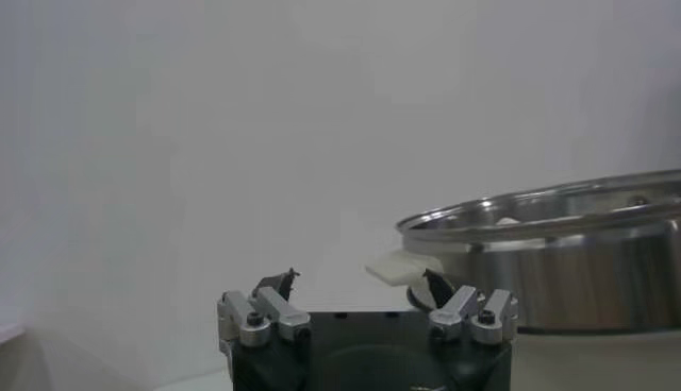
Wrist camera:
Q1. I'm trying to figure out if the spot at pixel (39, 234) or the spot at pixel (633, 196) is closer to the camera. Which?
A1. I'd say the spot at pixel (633, 196).

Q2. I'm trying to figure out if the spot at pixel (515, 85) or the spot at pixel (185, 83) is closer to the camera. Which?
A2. I'd say the spot at pixel (185, 83).

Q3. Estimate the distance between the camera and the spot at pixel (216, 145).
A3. Roughly 61 cm.

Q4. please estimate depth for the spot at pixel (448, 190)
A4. Around 70 cm.

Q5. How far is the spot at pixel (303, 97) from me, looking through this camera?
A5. Close to 64 cm.

